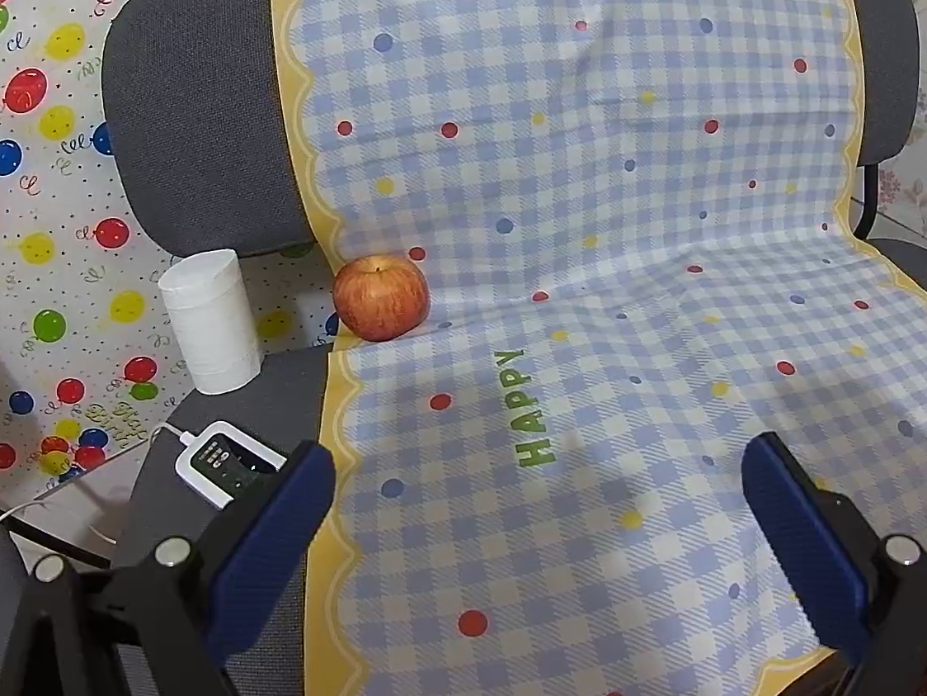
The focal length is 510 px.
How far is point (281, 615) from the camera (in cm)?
22.6
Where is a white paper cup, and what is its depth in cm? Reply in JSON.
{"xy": [201, 290], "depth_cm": 33.1}
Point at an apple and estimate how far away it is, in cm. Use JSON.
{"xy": [380, 294], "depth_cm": 39.9}
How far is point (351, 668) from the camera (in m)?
0.206
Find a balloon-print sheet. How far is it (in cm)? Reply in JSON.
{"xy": [604, 119], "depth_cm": 42.1}
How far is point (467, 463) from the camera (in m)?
0.316
